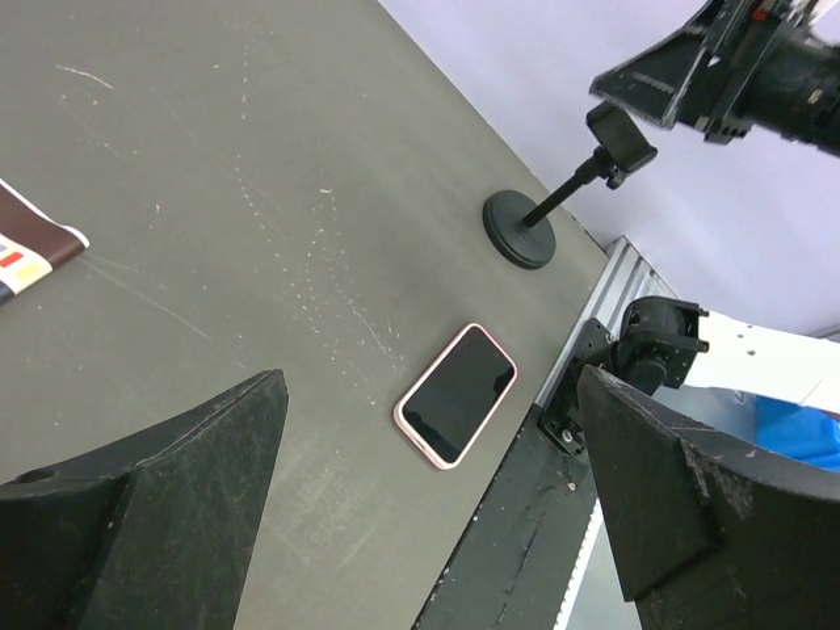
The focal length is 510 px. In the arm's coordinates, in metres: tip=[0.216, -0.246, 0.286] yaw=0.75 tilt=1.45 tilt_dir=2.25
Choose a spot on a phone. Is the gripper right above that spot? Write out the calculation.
Phone: at (448, 407)
Going straight down, the gripper lands at: (228, 523)
Gap right in the picture ≈ 0.174 m
Gap up in the picture ≈ 0.119 m
Picture right, in the arm's axes = (cos(yaw), sin(yaw)) = (cos(0.75), sin(0.75)) = (0.732, 0.682)
Picture up, in the arm's axes = (-sin(yaw), cos(yaw)) = (-0.682, 0.732)
Move = gap right * picture right + gap up * picture up = 0.174 * (0.732, 0.682) + 0.119 * (-0.682, 0.732) = (0.046, 0.206) m
Goal = tip + move = (0.216, -0.246) + (0.046, 0.206) = (0.262, -0.040) m
Distance to move = sqrt(0.046^2 + 0.206^2) = 0.211 m
Lined up (within 0.02 m)? 0.211 >= 0.02, so no
